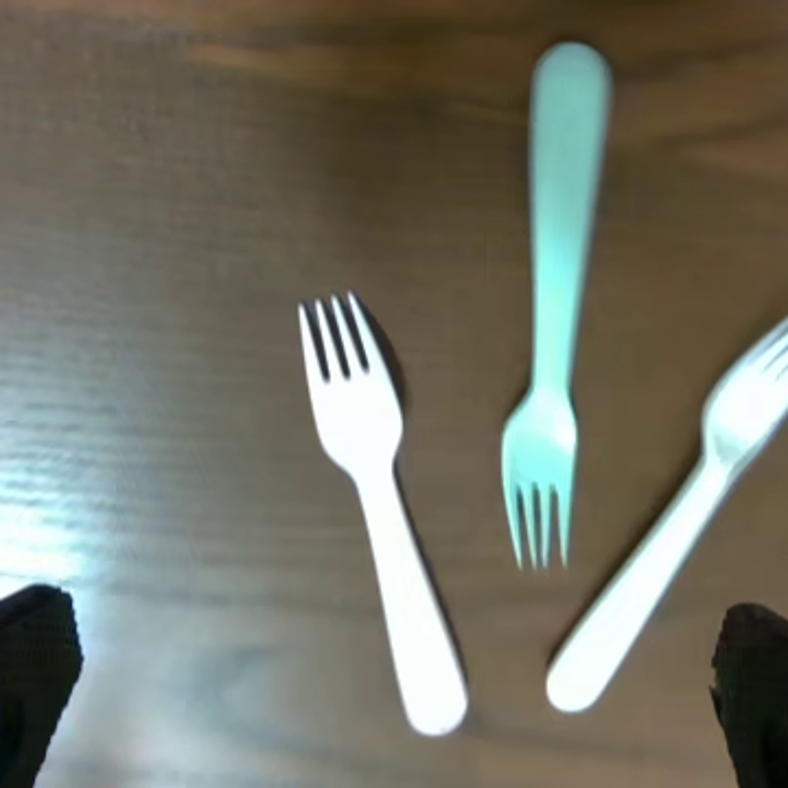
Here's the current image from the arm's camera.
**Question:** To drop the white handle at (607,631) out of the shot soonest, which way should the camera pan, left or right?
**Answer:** left

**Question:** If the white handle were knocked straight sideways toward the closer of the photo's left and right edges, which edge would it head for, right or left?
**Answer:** right

